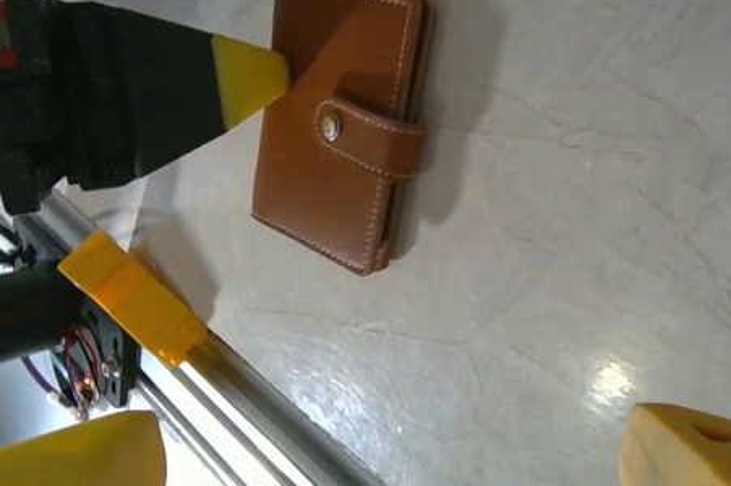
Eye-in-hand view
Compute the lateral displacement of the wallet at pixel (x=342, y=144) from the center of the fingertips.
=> Left by 1.7 centimetres.
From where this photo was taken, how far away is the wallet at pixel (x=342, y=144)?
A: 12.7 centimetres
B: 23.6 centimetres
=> B
